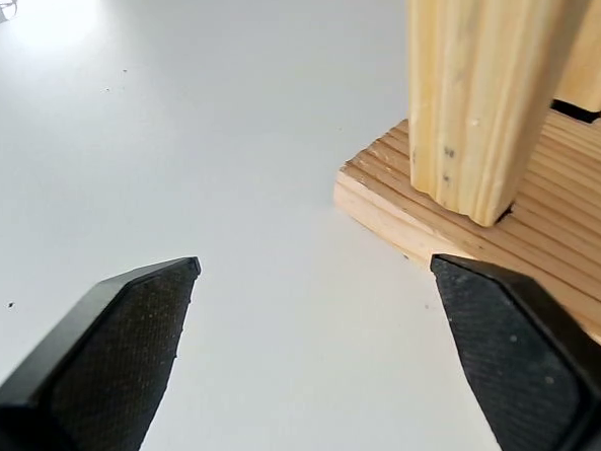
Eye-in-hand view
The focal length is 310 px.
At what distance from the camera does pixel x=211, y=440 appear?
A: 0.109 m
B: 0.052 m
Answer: A
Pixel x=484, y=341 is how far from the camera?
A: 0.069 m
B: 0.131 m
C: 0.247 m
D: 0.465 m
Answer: A
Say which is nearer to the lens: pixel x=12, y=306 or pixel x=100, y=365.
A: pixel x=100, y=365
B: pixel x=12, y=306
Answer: A
